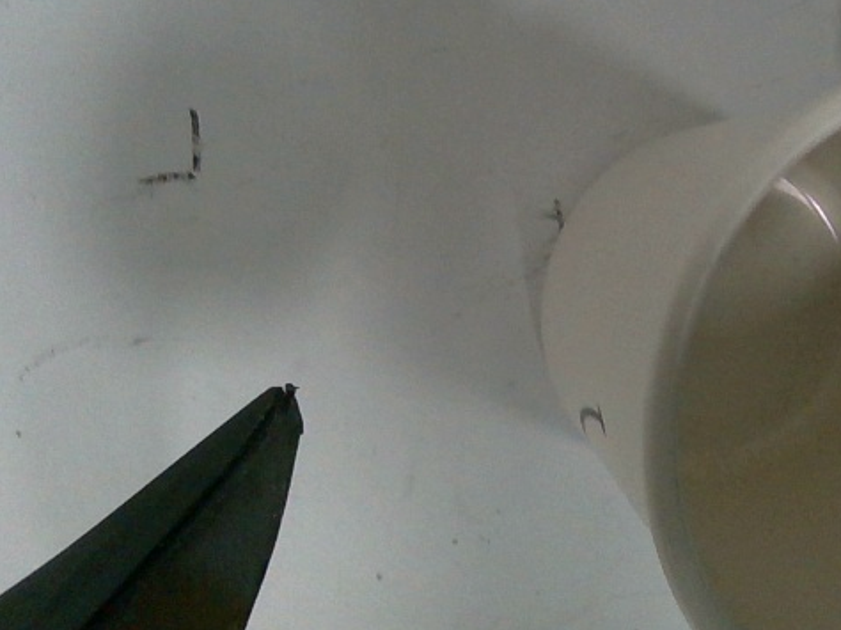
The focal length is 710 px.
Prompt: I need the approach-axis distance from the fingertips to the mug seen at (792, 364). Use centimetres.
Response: 5.9 centimetres

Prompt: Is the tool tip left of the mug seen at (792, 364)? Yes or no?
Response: Yes

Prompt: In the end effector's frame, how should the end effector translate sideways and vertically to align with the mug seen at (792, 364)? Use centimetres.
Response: Right: 6.3 centimetres, down: 4.8 centimetres

